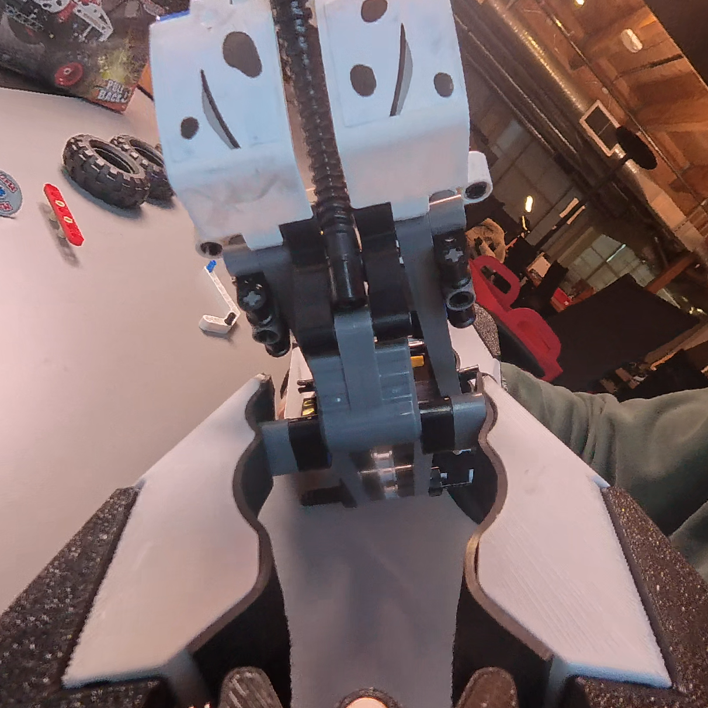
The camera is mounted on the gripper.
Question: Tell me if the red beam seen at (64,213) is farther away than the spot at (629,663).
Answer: Yes.

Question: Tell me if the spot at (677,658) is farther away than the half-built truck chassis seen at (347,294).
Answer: No.

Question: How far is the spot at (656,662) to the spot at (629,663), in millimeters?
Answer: 4 millimeters.

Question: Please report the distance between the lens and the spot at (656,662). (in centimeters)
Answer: 5.5 centimeters.

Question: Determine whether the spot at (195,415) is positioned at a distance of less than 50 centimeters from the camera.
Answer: Yes.

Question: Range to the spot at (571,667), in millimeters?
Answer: 54 millimeters.

